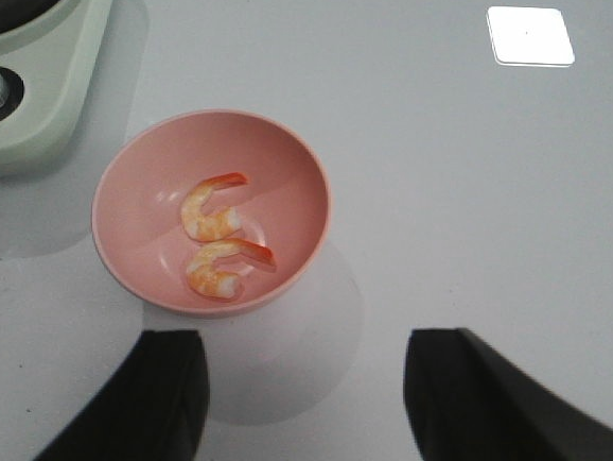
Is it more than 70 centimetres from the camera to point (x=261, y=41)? No
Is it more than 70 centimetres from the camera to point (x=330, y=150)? No
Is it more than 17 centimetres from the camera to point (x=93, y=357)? Yes
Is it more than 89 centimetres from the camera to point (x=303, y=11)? No
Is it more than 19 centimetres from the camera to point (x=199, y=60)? Yes
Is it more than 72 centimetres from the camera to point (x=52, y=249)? No
